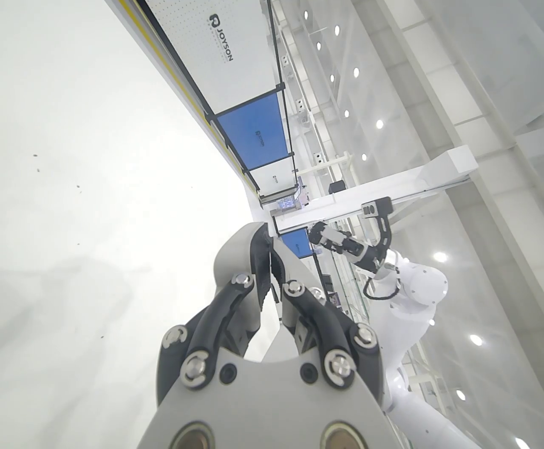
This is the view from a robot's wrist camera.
How far back from the lens is the spot at pixel (352, 153)? Answer in feet. Round it.
=> roughly 14 ft
what is distance of the spot at pixel (301, 97) to the camera
Answer in feet. Round it.
=> roughly 14 ft
hey which is further back, the spot at pixel (133, 150) or the spot at pixel (389, 3)
=> the spot at pixel (389, 3)
Give the depth of the spot at pixel (428, 71) relative to the camera. Answer in feet. Round it.
=> roughly 8 ft
How far from the camera would you say the spot at pixel (459, 7) is? Answer in feet. Round it.
=> roughly 7 ft
